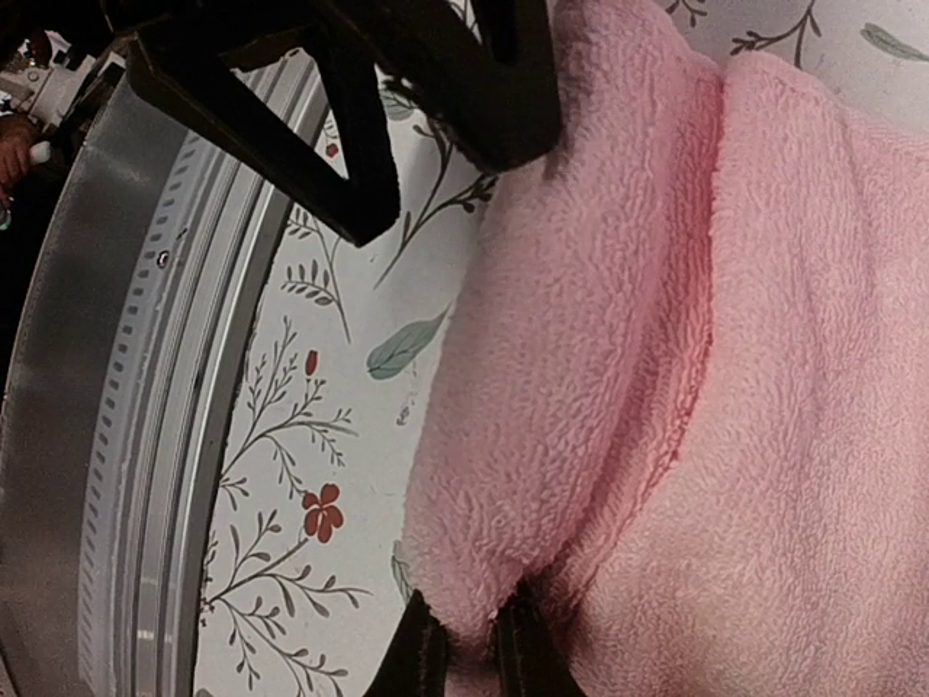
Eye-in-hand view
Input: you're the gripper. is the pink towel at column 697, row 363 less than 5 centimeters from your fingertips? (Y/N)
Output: N.
